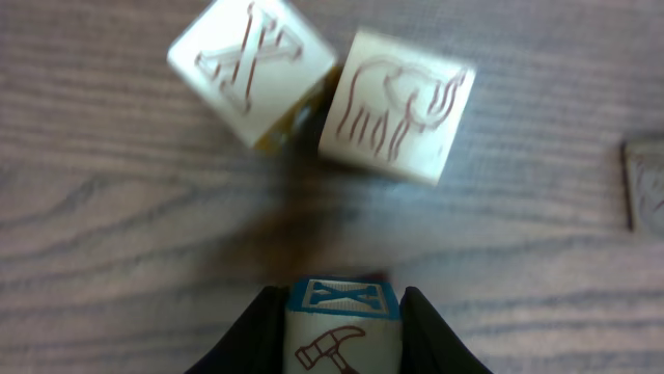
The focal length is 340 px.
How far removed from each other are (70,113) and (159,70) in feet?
0.11

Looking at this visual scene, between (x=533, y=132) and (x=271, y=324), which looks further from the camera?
(x=533, y=132)

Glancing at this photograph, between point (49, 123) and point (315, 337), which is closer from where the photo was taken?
point (315, 337)

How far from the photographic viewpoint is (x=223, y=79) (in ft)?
0.27

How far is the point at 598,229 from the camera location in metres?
0.11

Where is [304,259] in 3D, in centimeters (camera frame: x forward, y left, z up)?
(11.4, 1.0, -2.4)

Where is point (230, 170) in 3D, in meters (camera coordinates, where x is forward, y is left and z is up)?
(0.113, 0.034, 0.006)

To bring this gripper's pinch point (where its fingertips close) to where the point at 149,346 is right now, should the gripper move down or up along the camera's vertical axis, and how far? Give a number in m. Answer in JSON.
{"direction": "down", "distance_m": 0.021}

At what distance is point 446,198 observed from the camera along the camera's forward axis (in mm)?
112

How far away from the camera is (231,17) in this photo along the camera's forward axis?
8.0 centimetres

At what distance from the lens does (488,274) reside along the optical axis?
113 millimetres

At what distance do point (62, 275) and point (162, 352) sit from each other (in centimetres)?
4.4

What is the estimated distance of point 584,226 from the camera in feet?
0.37

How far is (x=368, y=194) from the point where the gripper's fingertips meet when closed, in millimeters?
38

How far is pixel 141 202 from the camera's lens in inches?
4.49

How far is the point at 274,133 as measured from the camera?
0.09 meters

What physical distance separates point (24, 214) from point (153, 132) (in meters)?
0.05

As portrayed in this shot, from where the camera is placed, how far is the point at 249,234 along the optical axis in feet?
0.37

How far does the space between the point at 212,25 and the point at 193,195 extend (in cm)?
5.6

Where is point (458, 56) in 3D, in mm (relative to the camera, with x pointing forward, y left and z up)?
(110, -41, 43)

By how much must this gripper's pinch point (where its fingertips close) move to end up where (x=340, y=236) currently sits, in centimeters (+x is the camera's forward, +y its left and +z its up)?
(1.8, -0.4, 1.8)

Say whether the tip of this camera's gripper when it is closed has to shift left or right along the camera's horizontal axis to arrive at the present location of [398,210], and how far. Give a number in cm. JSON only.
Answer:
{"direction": "right", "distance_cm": 2.3}

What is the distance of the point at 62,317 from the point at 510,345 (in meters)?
0.15

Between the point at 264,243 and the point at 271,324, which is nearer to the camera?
the point at 271,324

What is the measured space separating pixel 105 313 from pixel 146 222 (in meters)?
0.04
